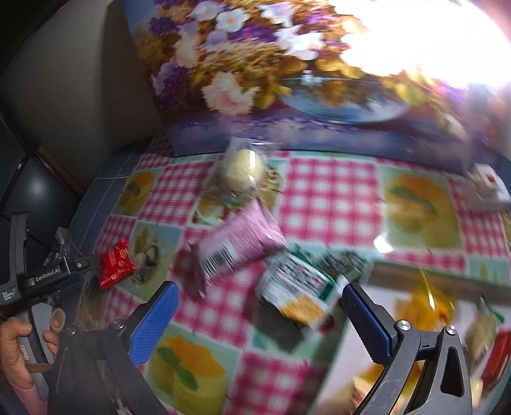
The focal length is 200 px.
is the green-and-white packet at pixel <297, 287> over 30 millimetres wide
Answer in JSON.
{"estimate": true}
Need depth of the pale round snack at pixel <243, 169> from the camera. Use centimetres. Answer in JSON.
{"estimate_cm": 22.9}
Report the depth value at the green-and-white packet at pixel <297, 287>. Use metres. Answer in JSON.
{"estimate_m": 0.159}
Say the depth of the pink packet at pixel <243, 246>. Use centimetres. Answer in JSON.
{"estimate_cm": 18.5}
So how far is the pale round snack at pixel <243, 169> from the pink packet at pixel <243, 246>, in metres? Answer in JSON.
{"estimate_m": 0.097}
